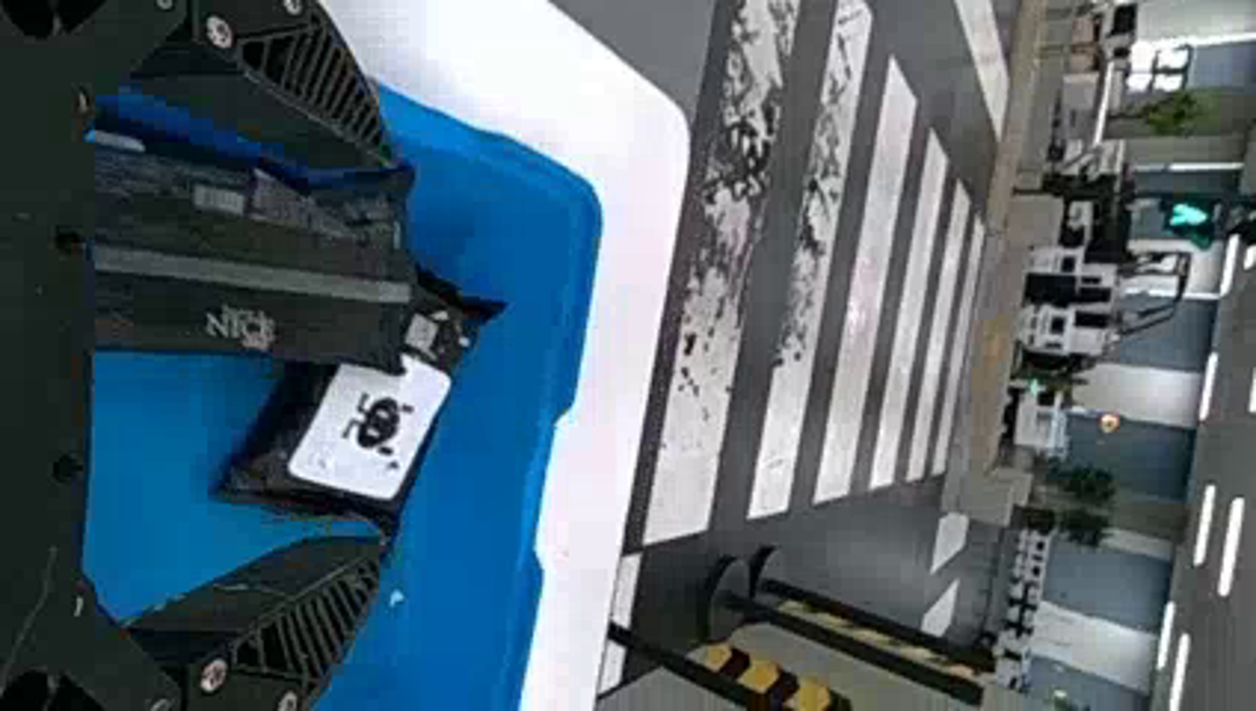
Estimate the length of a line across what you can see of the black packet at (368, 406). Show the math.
Physical span ≈ 6.9 cm
Edges: (289, 368), (428, 435)
Span in pixels = √((428 - 289)² + (435 - 368)²) = 154 px
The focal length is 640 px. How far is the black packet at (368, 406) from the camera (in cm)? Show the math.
Distance = focal length × physical span / span in pixels = 640 × 6.9 / 154 = 28.7 cm
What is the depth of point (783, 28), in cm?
219.5
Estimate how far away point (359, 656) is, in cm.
34.3
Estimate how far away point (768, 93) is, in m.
2.183
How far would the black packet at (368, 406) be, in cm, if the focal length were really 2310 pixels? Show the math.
Distance = focal length × physical span / span in pixels = 2310 × 6.9 / 154 = 103.5 cm
